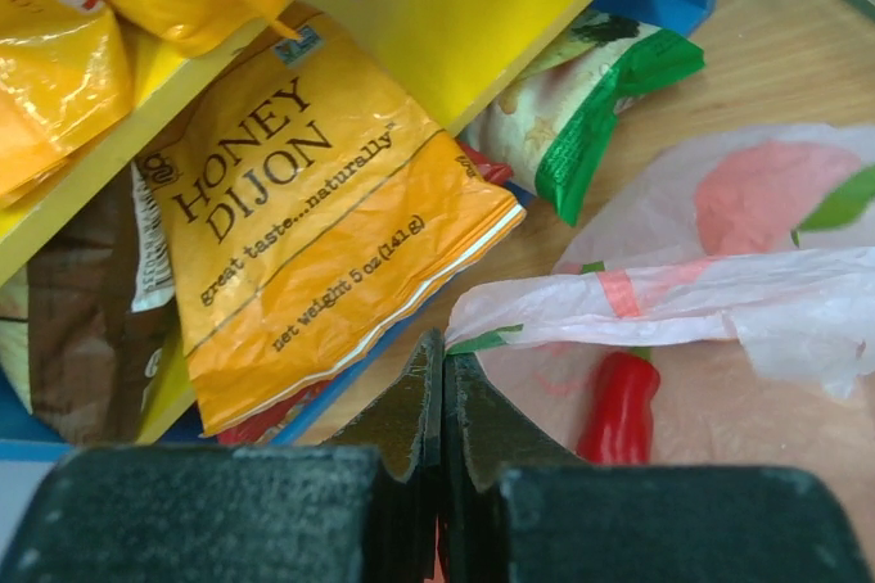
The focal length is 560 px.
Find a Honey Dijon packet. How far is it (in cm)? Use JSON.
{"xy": [332, 207], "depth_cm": 26.4}
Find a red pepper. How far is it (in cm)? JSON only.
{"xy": [614, 441], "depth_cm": 33.1}
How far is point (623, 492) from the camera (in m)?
0.033
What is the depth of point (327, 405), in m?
0.424
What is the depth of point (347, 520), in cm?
3.1
